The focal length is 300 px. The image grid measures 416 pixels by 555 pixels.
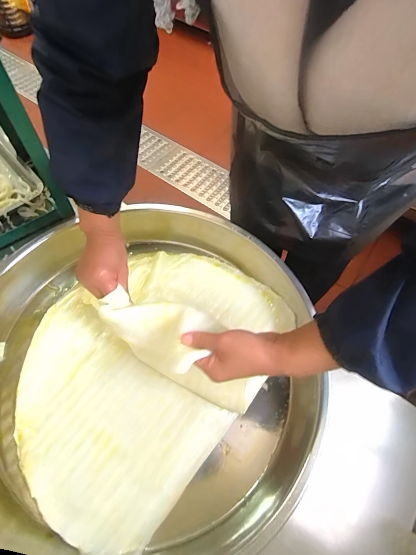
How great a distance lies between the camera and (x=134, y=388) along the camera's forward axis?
0.46 meters

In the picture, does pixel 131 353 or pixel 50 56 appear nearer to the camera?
pixel 50 56

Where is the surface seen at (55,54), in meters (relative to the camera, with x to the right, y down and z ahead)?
(-0.146, -0.214, 0.284)

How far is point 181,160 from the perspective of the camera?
151.0cm

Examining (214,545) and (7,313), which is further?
(7,313)

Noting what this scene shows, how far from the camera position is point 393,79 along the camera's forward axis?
0.15m

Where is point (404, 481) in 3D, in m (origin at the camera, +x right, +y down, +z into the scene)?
(0.303, 0.314, 0.476)

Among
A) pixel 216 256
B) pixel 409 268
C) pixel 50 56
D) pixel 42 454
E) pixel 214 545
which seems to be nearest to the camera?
pixel 409 268

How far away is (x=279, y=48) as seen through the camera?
0.559 feet

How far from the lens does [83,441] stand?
42.1cm

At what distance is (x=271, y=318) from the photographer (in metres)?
0.53

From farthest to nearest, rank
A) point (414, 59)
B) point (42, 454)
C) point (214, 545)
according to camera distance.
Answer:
point (42, 454)
point (214, 545)
point (414, 59)

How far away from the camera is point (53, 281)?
0.55 m

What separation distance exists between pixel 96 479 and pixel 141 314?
225 millimetres

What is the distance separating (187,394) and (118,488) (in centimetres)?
14.5

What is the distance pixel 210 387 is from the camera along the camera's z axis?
43.3 cm

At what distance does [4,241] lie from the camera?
57.3cm

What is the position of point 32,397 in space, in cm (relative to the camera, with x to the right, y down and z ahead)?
(-26.0, 17.8, 44.1)

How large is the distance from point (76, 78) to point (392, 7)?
27.2 cm

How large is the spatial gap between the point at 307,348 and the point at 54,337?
1.303ft

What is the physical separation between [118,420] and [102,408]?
0.100 feet

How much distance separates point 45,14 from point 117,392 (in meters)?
0.45
